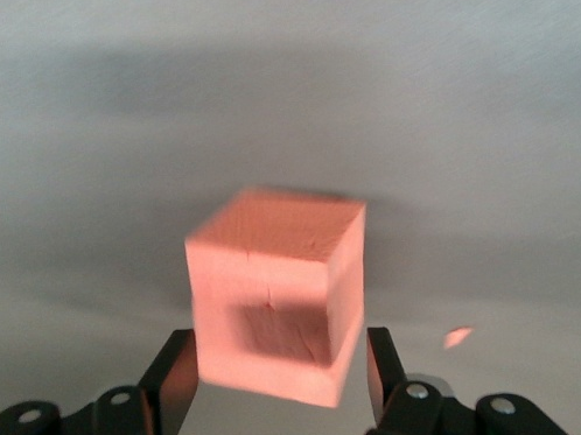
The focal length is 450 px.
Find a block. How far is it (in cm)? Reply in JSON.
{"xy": [275, 261], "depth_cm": 15.9}
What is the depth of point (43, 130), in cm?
23.2
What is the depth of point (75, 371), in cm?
27.6
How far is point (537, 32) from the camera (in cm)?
19.8
